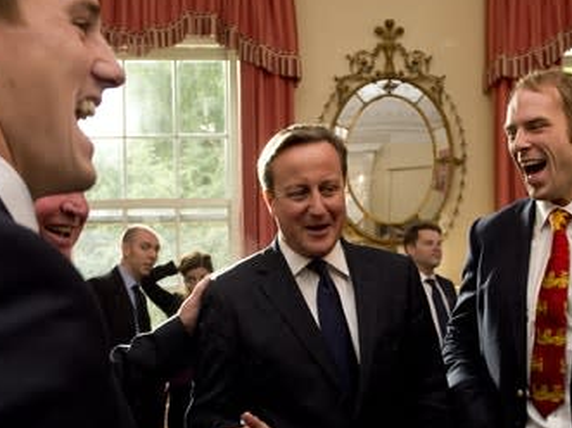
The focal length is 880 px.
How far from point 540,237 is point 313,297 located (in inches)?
23.4

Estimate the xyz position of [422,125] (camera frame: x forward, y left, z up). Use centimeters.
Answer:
(568, -88, 57)

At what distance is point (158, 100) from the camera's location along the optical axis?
5.82m

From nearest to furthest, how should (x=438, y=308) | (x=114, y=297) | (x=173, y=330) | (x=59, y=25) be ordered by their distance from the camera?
(x=59, y=25) → (x=173, y=330) → (x=114, y=297) → (x=438, y=308)

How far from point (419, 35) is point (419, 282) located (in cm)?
390

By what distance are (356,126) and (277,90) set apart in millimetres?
565

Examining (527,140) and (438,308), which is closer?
(527,140)

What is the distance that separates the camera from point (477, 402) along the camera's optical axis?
209 cm

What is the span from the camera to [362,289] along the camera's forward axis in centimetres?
203

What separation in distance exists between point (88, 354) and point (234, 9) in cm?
497

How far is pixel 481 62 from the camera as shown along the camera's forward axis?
5.76 metres

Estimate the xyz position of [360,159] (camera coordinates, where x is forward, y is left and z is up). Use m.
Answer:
(5.67, -0.48, 0.35)

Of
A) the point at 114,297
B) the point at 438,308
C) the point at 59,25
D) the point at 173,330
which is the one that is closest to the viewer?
the point at 59,25

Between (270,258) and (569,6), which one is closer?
(270,258)

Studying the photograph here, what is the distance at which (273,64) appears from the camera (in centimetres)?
553

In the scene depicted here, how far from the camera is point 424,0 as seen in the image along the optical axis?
5760 mm

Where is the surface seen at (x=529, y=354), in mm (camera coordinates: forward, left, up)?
(2068, -578, -334)

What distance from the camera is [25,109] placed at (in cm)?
96

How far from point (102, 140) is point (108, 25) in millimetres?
774

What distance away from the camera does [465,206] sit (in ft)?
18.7

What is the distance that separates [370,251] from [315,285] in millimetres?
174

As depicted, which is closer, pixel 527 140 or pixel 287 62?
pixel 527 140

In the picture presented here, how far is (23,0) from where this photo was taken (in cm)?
97
